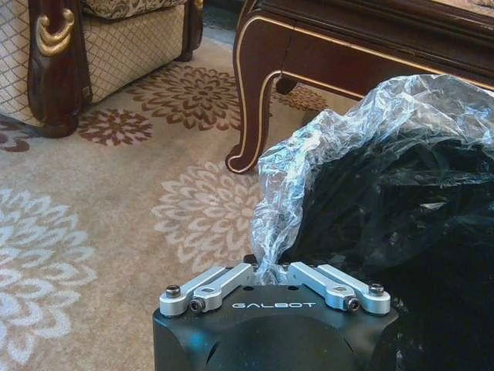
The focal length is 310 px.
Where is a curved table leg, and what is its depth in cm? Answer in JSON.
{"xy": [263, 38], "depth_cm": 66.8}
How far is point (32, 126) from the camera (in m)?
0.803
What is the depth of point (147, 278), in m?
0.602
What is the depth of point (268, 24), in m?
0.647
